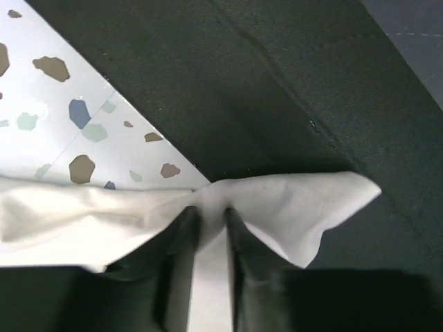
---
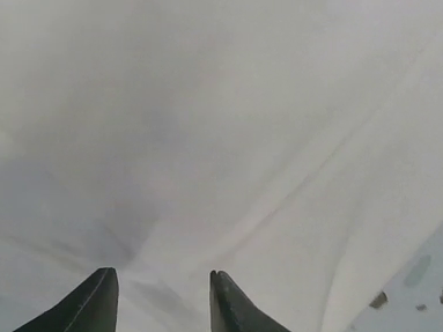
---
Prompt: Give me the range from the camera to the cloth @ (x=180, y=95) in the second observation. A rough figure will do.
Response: 178 mm

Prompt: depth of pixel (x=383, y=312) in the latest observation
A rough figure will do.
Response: 249 mm

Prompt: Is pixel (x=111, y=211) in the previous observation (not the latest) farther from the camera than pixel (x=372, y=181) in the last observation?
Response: no

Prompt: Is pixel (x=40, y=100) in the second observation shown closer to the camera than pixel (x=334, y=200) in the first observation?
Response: no

